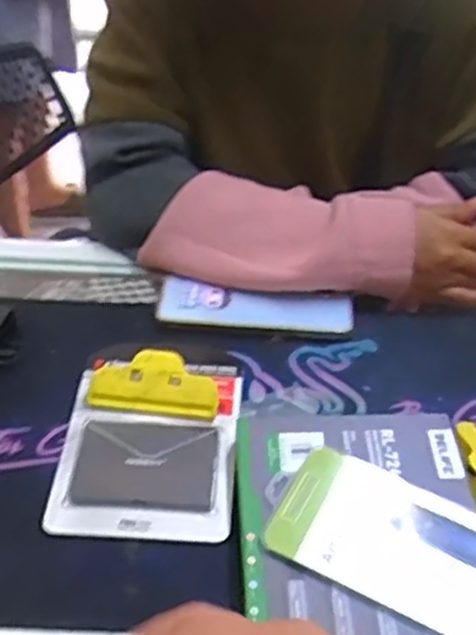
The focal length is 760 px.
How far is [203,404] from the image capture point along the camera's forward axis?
0.59 meters

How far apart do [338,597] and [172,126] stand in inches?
19.58

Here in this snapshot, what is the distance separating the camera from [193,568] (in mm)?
504

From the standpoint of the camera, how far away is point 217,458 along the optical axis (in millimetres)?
558

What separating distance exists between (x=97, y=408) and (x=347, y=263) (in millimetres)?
252

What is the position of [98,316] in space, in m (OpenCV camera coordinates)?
(-0.127, 0.000, 0.693)

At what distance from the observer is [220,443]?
1.860 ft

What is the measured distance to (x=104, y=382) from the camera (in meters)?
0.60

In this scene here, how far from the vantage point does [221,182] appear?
74.0 cm

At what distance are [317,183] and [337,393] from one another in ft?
0.96

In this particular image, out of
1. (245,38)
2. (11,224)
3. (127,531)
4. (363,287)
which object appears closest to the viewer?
(127,531)

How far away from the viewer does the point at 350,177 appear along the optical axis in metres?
0.81

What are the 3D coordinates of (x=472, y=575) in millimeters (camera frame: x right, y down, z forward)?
(149, 164, 476)

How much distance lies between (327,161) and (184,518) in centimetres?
43.5

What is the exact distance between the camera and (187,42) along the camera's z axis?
0.78m

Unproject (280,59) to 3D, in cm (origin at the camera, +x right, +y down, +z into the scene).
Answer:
(4.1, -25.3, 75.3)

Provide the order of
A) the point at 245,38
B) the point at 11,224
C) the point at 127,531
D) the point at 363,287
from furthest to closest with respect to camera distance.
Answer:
1. the point at 11,224
2. the point at 245,38
3. the point at 363,287
4. the point at 127,531

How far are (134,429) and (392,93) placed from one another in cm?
39.5

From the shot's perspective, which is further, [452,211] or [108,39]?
[108,39]

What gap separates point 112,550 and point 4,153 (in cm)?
137.0

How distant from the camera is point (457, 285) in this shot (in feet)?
2.29

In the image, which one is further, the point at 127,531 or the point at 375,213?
the point at 375,213

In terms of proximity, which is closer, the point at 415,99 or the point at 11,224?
the point at 415,99
